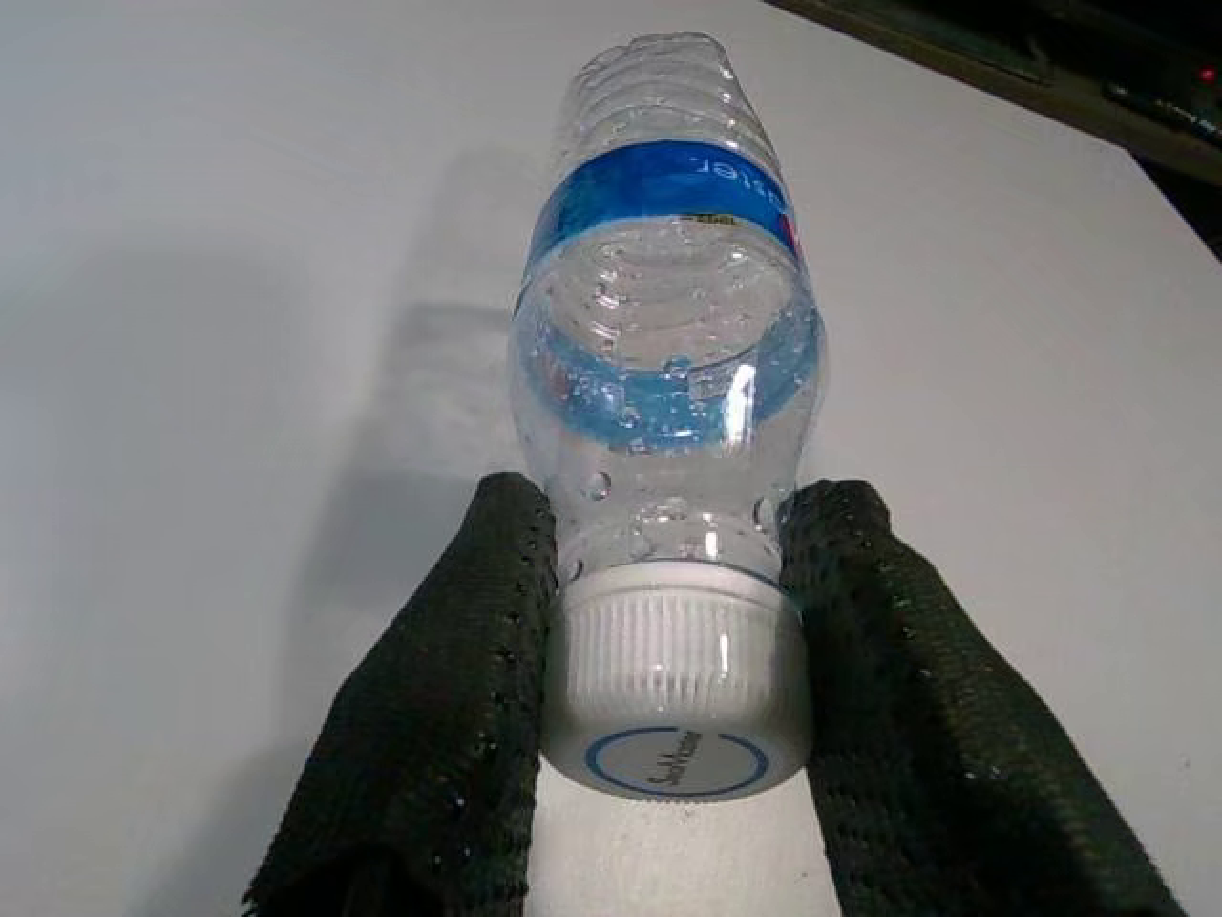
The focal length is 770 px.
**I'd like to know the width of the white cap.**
~2.7 cm

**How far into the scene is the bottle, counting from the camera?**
~10.9 cm

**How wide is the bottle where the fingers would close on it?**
~4.4 cm

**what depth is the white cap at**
~7.6 cm

